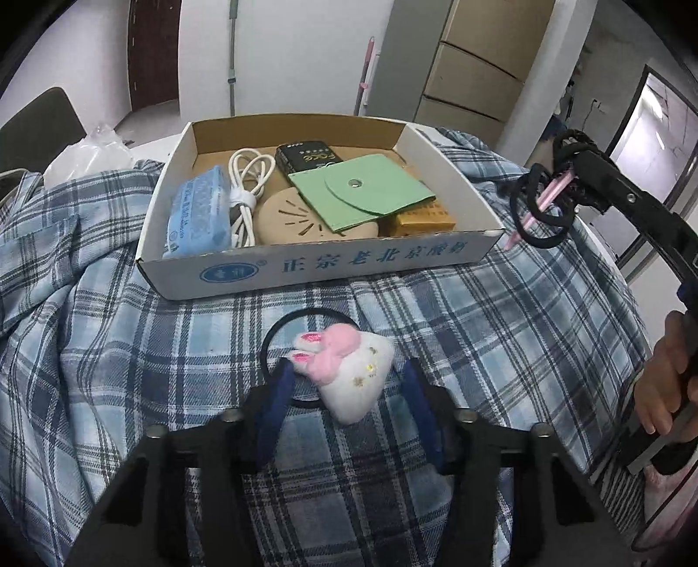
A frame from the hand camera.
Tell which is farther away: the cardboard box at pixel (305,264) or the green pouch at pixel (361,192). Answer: The green pouch, by depth.
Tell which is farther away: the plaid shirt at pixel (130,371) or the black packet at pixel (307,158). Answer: The black packet, by depth.
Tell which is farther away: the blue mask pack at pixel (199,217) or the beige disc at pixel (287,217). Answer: The beige disc, by depth.
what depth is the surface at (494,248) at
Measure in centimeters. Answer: I'd estimate 23 centimeters.
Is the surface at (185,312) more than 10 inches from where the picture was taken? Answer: No
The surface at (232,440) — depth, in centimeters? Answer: It's 7 centimeters away.
